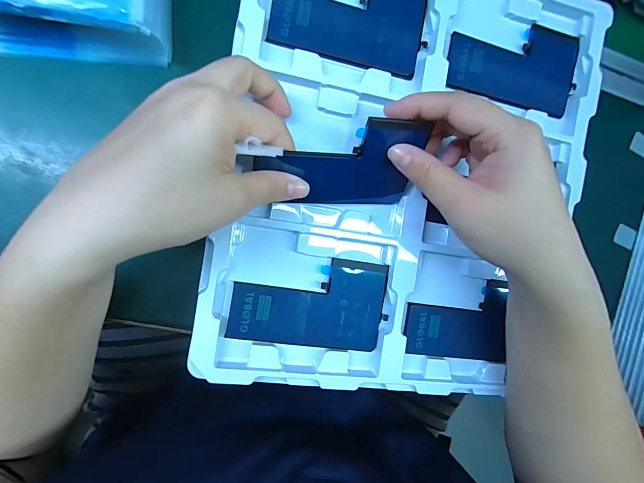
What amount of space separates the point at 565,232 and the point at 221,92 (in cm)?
18.9

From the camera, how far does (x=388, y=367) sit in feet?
0.835

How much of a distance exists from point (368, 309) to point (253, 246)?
0.096m

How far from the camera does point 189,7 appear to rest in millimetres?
263

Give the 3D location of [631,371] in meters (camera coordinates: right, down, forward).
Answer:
(0.293, 0.123, 0.328)

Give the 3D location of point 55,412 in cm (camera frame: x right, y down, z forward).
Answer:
(-17.0, 10.9, 22.1)

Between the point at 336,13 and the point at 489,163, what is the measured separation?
15.4 cm

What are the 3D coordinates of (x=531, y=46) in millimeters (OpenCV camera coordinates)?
(167, -155, 276)

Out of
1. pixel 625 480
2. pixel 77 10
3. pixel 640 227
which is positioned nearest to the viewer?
pixel 77 10

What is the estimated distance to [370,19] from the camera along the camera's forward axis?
0.819ft

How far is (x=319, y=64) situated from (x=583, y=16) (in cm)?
22.2

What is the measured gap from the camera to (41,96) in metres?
0.247

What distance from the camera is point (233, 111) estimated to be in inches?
6.52

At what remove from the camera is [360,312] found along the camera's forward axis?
0.842 ft

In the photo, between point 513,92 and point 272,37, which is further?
point 513,92

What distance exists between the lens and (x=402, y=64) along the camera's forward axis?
0.837 feet

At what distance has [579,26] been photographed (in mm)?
279

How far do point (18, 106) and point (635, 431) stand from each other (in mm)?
487

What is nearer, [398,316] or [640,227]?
[398,316]

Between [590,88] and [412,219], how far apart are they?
0.186 metres

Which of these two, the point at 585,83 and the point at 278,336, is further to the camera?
the point at 585,83

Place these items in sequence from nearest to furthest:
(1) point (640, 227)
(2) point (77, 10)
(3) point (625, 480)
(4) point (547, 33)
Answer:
(2) point (77, 10)
(3) point (625, 480)
(4) point (547, 33)
(1) point (640, 227)

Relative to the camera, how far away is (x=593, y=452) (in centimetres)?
23.8
